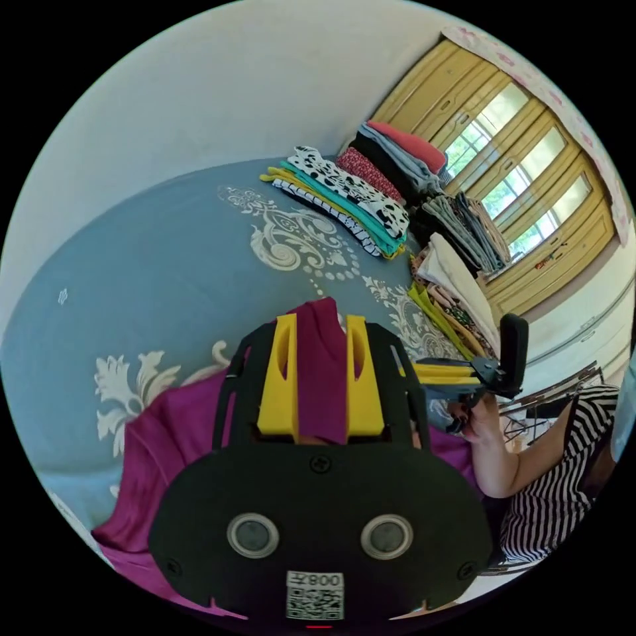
<question>How far away does the spot at (x=373, y=207) sit from the point where this was shot? Tell me briefly.</question>
<answer>Maybe 36.4 cm.</answer>
<question>checking depth order, the spot at (x=382, y=207) or the spot at (x=157, y=267) nearer the camera? Answer in a sentence.</question>
<answer>The closer one is the spot at (x=157, y=267).</answer>
<question>Tell me how far it is between the spot at (x=157, y=267) and the spot at (x=319, y=161). Tell me briefly.</question>
<answer>Just about 45.6 cm.</answer>
<question>What is the distance between the camera and the spot at (x=326, y=268)? Answer in a sentence.</question>
<answer>Its depth is about 35.8 cm.</answer>
<question>Range to the spot at (x=419, y=332)? Answer in a sentence.</question>
<answer>The spot at (x=419, y=332) sits about 40.2 cm away.</answer>
<question>How far does the camera sit from the spot at (x=319, y=161)? Tell me briefly.</question>
<answer>38.1 cm, roughly.</answer>
<question>i need the depth for the spot at (x=167, y=297)
Tell me briefly.</question>
<answer>Close to 20.0 cm.</answer>
<question>What's the 3D distance the spot at (x=373, y=207) to the spot at (x=382, y=207)? Tell me briefly.</question>
<answer>Around 2.0 cm.</answer>
